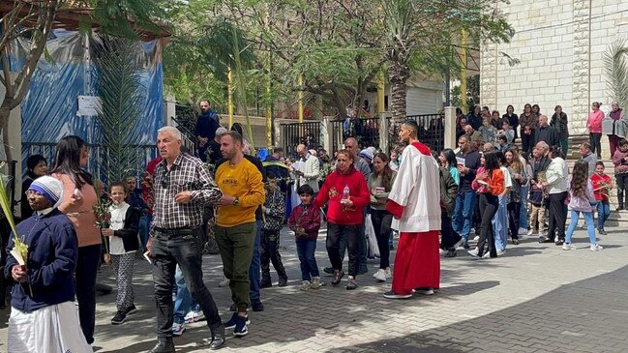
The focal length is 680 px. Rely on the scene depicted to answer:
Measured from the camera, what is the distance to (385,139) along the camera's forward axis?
69.7ft

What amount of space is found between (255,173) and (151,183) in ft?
3.59

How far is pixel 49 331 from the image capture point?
14.8ft

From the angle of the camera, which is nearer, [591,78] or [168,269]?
[168,269]

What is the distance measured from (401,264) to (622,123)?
47.1ft

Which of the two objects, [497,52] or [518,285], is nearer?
[518,285]

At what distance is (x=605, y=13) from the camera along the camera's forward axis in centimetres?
2416

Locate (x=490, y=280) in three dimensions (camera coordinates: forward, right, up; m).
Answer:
(9.22, 2.40, -1.42)

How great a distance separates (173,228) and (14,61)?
6635 mm

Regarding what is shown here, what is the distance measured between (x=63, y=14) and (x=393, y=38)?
9686mm

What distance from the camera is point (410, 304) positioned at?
25.9 ft

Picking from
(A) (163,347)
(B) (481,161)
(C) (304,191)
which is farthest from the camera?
(B) (481,161)

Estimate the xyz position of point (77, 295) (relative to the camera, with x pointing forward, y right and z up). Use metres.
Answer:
(5.72, -1.99, -1.00)

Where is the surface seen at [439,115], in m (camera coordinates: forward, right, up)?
(20.11, 3.73, 1.81)

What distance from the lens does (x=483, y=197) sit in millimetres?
11344

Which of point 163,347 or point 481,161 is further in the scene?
point 481,161

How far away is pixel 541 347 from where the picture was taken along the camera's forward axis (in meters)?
6.10

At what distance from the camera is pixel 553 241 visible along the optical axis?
44.0 feet

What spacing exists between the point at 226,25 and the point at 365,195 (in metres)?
3.55

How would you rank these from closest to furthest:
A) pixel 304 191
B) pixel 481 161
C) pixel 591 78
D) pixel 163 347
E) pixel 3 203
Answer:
pixel 3 203 → pixel 163 347 → pixel 304 191 → pixel 481 161 → pixel 591 78

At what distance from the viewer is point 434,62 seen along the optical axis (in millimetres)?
20609

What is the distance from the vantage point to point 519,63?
24781mm

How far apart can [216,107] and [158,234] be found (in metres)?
25.8
